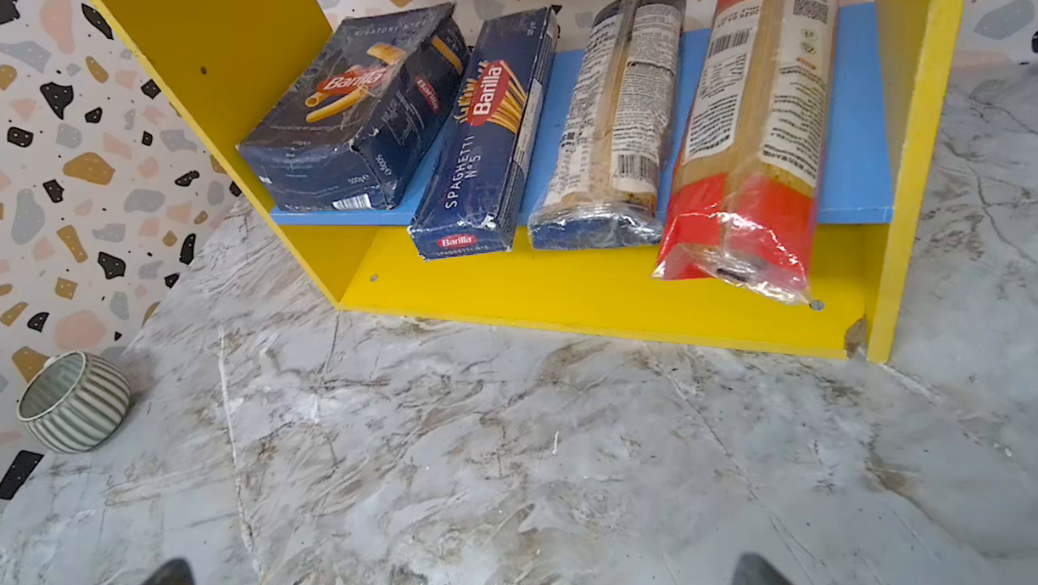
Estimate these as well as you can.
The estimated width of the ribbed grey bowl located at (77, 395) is 4.4 inches.
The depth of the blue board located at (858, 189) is 12.7 inches.
